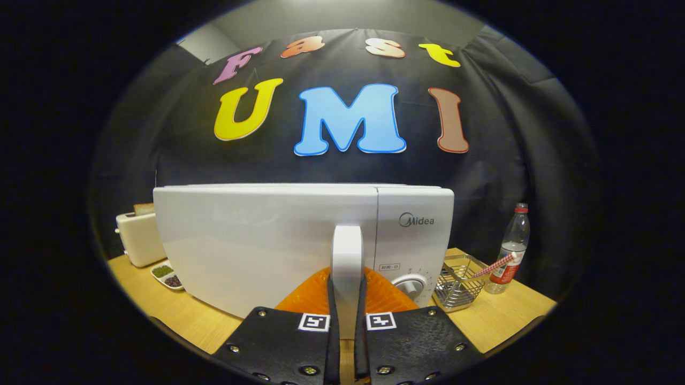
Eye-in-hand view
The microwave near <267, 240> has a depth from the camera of 13.4 cm.
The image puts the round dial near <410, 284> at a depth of 13.2 cm.
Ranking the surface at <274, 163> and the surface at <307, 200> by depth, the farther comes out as the surface at <274, 163>.
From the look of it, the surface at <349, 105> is 48.9 cm from the camera.
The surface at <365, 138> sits 49.0 cm from the camera.
